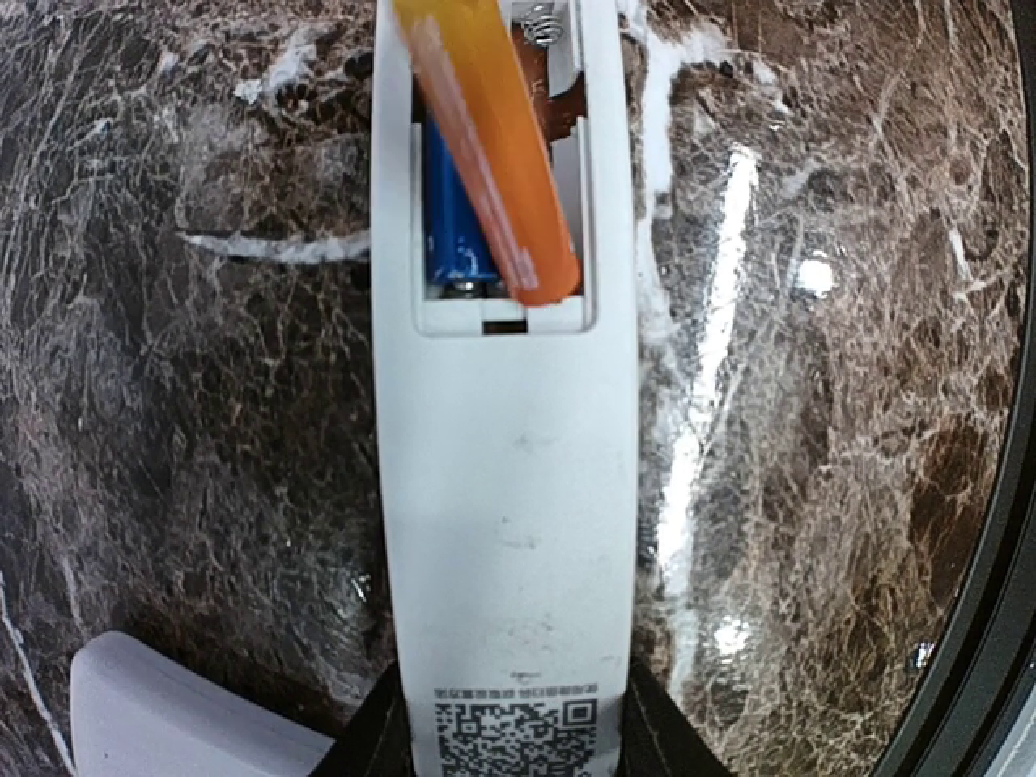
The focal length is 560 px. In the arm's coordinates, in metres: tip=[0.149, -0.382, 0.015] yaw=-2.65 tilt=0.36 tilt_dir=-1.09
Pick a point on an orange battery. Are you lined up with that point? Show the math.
Orange battery: pixel (458, 41)
Spot straight below the gripper: (517, 673)
Gap right in the picture ≈ -0.006 m
Gap up in the picture ≈ 0.099 m
Picture right, in the arm's axes = (cos(yaw), sin(yaw)) = (cos(-2.65), sin(-2.65)) = (-0.882, -0.472)
Picture up, in the arm's axes = (-sin(yaw), cos(yaw)) = (0.472, -0.882)
Move = gap right × picture right + gap up × picture up = -0.006 × (-0.882, -0.472) + 0.099 × (0.472, -0.882) = (0.052, -0.084) m
Target = tip + move = (0.149, -0.382) + (0.052, -0.084) = (0.201, -0.466) m
Length of the move = √(0.052² + (-0.084)²) = 0.099 m
Lined up (within 0.02 m)? 0.099 ≥ 0.02, so no
